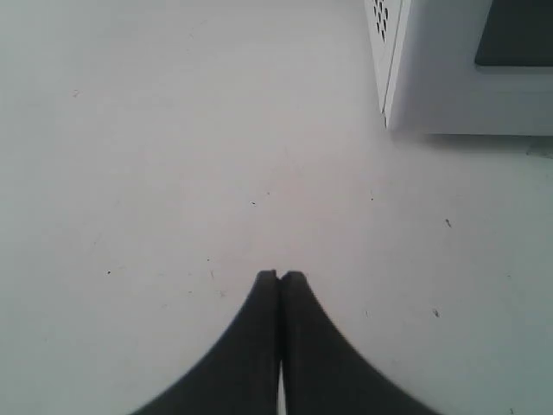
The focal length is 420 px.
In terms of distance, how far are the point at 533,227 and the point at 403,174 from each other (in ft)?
0.29

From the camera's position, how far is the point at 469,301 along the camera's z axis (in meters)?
0.24

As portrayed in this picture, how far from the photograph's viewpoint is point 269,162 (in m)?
0.34

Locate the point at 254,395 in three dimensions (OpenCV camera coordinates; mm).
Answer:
(-3, 31, 63)

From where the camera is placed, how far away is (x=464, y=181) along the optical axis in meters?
0.31

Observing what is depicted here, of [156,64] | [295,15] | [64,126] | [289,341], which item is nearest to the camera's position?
[289,341]

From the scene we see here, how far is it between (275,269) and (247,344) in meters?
0.18

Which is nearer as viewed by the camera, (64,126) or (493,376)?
(493,376)

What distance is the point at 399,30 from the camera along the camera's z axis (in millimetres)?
286

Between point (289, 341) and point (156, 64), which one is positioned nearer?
point (289, 341)

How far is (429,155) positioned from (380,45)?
9.9cm

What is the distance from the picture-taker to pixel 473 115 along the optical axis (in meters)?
0.32

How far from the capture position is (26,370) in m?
0.22

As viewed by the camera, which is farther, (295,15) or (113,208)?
(295,15)

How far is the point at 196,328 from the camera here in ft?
0.76

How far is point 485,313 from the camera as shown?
0.23 meters

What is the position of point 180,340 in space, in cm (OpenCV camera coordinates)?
(-5.0, 8.0, 22.7)

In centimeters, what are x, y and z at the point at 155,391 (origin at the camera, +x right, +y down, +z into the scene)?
(-5.8, 9.8, 20.7)

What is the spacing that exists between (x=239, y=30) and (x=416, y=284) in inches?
16.20

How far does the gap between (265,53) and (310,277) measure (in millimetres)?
320

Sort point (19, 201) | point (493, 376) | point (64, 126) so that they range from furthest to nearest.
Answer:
1. point (64, 126)
2. point (19, 201)
3. point (493, 376)

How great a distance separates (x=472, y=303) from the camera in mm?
237

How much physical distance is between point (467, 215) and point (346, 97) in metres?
0.17
